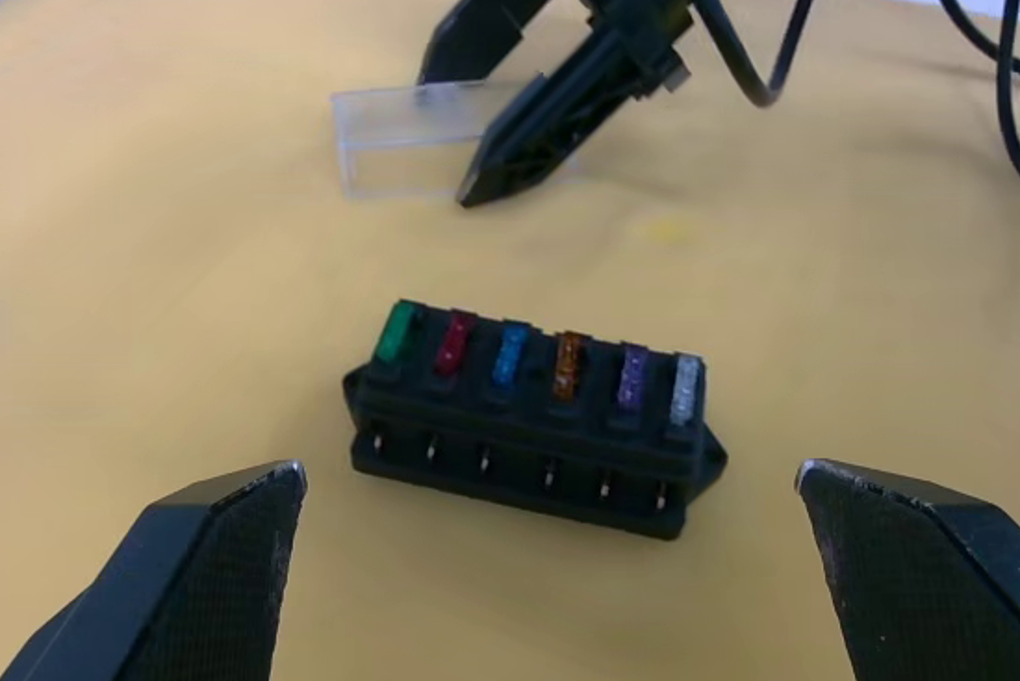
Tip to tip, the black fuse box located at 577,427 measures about 109mm.
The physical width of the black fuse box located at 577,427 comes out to 44mm.
